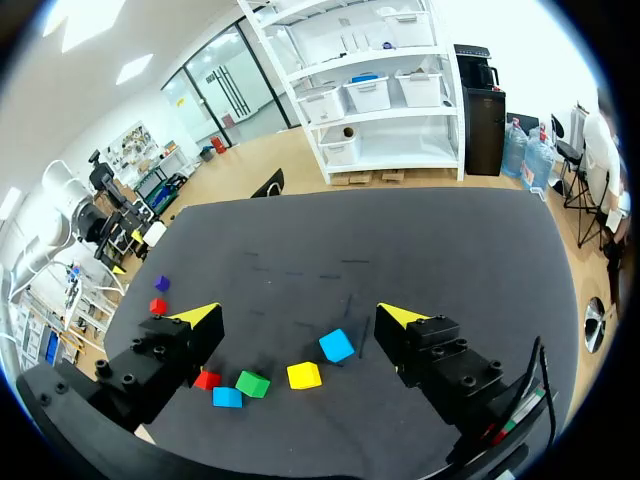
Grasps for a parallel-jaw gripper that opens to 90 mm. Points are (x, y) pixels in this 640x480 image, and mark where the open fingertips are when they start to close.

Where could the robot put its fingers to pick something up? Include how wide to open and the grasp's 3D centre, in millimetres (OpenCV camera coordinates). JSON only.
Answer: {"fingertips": [[247, 401], [267, 368]], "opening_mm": 63, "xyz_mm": [-68, 211, 231]}

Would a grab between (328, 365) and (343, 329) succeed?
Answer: Yes

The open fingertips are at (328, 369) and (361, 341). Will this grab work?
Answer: Yes

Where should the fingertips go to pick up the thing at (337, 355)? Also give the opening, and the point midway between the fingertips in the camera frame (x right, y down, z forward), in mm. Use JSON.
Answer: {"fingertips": [[321, 358], [358, 338]], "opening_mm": 53, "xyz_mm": [42, 145, 235]}

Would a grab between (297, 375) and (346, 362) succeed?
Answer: No

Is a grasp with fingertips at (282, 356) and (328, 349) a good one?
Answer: No

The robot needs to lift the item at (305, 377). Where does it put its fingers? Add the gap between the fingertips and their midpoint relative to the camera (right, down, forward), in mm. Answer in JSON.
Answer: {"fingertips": [[286, 375], [331, 376]], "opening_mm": 61, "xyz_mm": [2, 181, 222]}

